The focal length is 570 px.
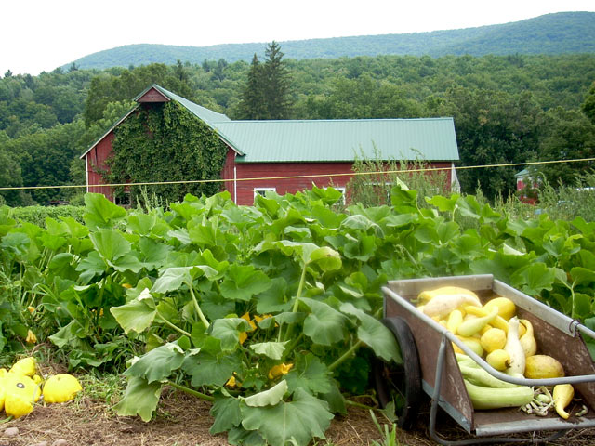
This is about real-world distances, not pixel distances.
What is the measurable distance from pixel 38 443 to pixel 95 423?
0.23 m

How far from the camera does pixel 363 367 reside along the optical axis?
2.44 m

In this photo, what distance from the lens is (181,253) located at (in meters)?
2.59

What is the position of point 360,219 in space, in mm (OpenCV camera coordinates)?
(291, -15, 2658)

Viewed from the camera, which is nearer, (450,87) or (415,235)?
(415,235)

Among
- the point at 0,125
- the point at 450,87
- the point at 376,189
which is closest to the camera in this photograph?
the point at 376,189

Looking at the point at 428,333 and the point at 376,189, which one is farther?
the point at 376,189

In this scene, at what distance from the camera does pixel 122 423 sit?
2260mm

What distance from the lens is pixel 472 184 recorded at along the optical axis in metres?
45.0

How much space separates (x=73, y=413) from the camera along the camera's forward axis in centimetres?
237

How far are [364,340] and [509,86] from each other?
216 ft

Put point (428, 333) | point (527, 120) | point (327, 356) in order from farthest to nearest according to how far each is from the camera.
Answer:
point (527, 120) > point (327, 356) > point (428, 333)

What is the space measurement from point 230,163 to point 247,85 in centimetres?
3222

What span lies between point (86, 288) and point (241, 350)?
82 cm

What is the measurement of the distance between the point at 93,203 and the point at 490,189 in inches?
1794

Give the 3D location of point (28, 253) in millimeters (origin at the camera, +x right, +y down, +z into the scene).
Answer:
(-1495, 168, 3180)

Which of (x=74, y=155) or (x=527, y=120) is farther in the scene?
(x=74, y=155)

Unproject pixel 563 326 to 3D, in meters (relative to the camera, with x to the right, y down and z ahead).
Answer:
(0.97, 0.38, 2.09)

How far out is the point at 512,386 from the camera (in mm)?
1999

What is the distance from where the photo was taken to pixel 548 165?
3481cm

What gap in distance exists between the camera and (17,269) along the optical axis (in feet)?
11.4

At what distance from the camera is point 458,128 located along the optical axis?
50.1 metres

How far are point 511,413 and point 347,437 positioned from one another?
1.98 feet
